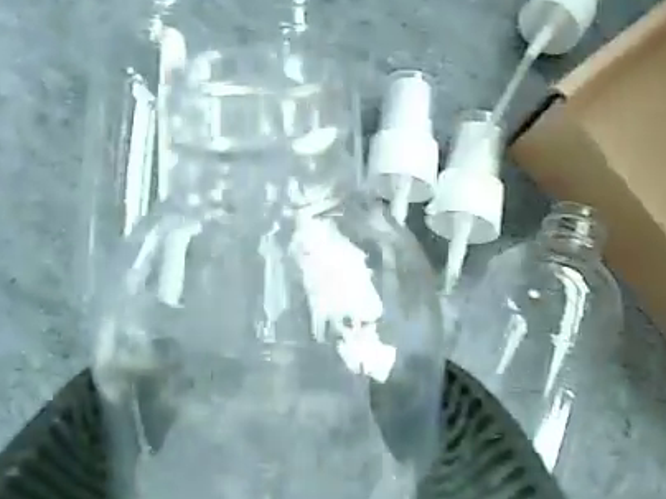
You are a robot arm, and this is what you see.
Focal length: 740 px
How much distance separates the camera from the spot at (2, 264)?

22.1 cm

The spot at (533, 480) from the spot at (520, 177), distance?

18.3 cm

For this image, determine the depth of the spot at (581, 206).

23.4 cm

